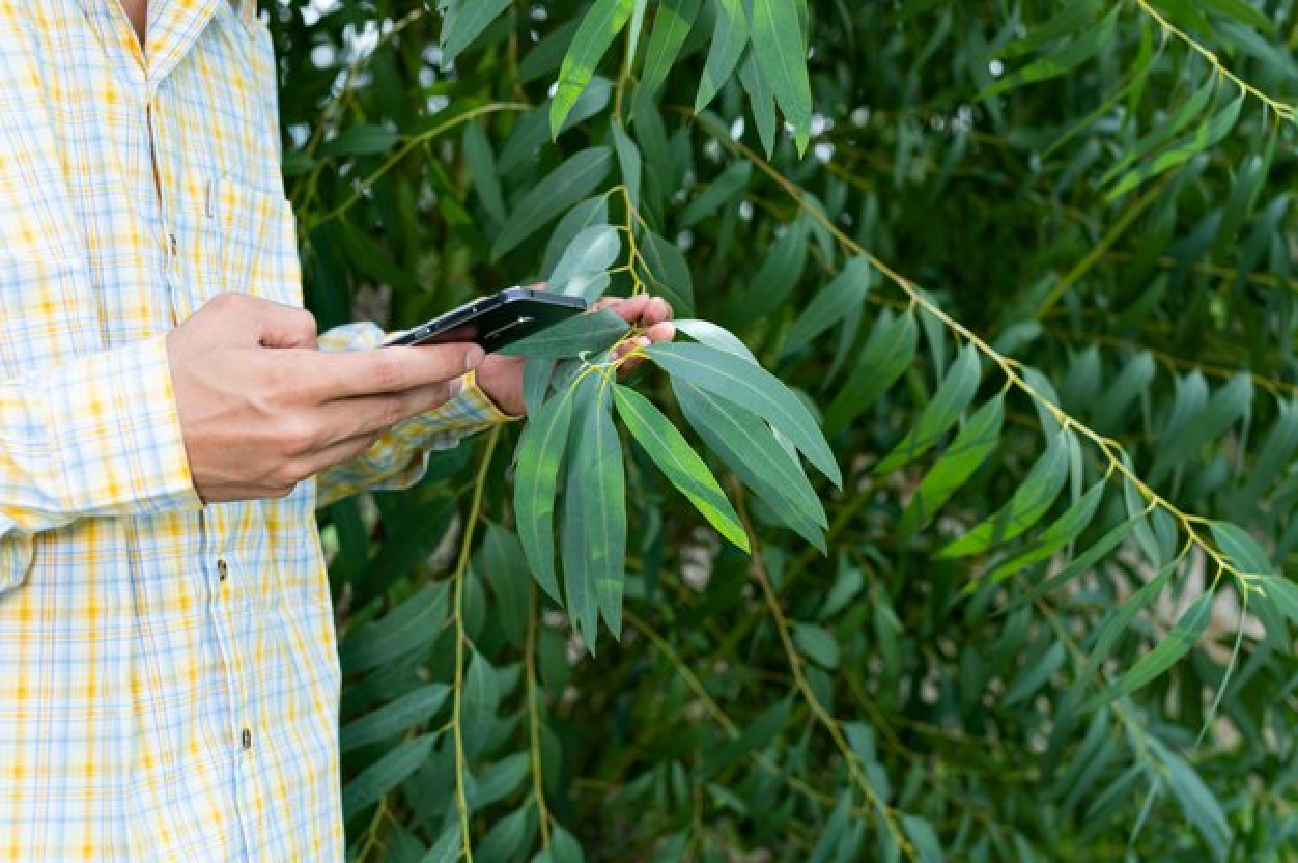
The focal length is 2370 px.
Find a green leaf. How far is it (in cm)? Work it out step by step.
Pixel: (594, 515)
Opposite edges: (594, 374), (594, 648)
Size in pixels = 648 − 374 = 274 px
Actual size ≈ 14.8 cm
Distance = focal length × actual size / size in pixels = 2370 × 14.8 / 274 = 128.0 cm
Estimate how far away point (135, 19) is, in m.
1.456
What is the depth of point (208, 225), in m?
1.468
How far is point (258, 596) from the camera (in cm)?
148.7
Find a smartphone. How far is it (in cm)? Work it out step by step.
Pixel: (496, 320)
Opposite edges: (384, 343), (585, 301)
Size in pixels = √((585 − 384)² + (343 − 301)²) = 205 px
Actual size ≈ 11.6 cm
Distance = focal length × actual size / size in pixels = 2370 × 11.6 / 205 = 134.1 cm
